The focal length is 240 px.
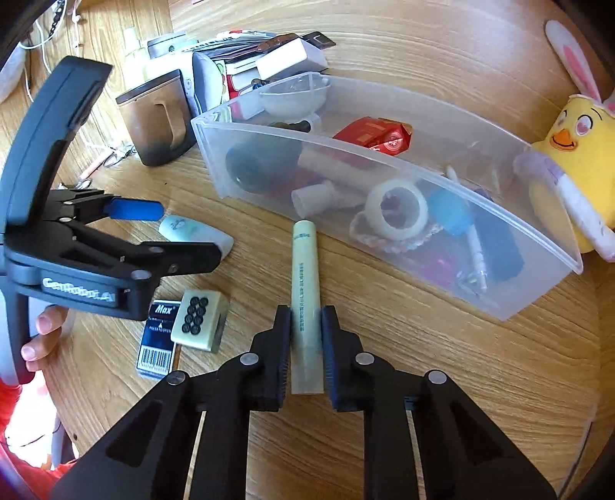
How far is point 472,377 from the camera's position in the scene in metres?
0.099

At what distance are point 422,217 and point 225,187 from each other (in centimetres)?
15.8

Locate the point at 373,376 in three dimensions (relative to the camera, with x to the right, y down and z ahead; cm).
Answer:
(2.3, 3.9, 6.8)

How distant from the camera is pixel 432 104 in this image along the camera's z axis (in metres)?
0.170

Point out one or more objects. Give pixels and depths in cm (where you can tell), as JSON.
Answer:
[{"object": "small pale box", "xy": [198, 321], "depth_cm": 11.7}, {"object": "pale green tube", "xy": [305, 292], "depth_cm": 12.6}, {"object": "clear bin", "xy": [538, 292]}]

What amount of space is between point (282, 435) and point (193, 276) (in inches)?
4.63

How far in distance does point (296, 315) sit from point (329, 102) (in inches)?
9.40

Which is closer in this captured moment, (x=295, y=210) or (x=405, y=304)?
(x=405, y=304)

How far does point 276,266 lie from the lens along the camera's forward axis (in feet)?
0.510

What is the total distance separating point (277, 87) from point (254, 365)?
0.748 ft

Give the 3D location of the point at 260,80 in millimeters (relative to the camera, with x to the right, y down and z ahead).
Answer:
(-57, -237, 255)

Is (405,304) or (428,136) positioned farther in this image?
(428,136)

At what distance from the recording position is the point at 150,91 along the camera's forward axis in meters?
0.177

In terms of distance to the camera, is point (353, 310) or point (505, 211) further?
point (353, 310)

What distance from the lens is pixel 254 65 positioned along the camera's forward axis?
0.246 m

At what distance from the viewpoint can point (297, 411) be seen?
0.333 feet

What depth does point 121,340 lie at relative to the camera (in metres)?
0.124

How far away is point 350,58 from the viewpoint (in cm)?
24.3
